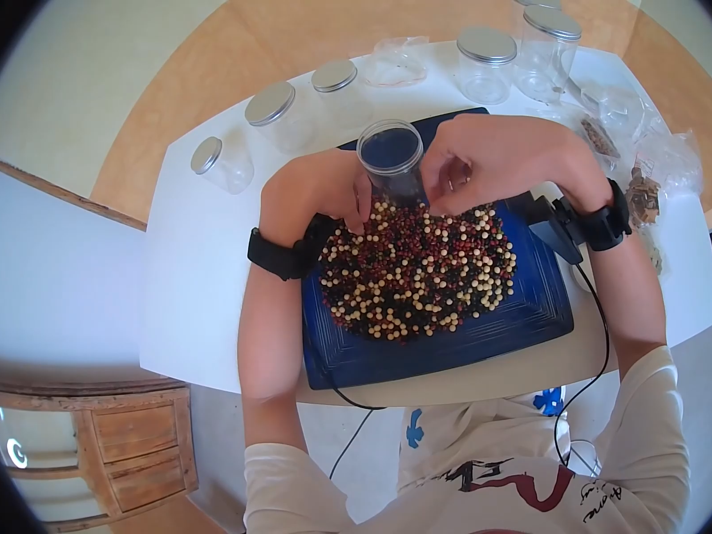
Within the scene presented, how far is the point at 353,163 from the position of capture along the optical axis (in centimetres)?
25.7

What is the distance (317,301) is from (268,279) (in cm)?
9.8

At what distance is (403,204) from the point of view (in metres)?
0.317

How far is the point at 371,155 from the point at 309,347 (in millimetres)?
232

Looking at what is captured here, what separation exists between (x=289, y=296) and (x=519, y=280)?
9.52 inches

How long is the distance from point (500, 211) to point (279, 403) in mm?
336

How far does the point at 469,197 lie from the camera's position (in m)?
0.191

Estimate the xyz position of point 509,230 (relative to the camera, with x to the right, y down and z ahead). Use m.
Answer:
(0.173, -0.042, 0.274)

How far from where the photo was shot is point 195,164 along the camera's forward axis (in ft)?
1.158

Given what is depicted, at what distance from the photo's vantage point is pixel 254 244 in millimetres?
228

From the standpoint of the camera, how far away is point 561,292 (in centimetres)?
23.3

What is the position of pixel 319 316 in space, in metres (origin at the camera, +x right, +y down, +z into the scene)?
(-0.044, 0.059, 0.324)

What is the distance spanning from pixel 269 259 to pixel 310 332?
129 millimetres

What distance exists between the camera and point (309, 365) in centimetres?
30.9

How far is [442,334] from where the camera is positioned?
0.279m

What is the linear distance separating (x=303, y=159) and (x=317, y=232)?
0.245 feet

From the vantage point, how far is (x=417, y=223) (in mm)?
306

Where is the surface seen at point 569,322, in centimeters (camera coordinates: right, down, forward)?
(23.0, 6.0, 22.5)
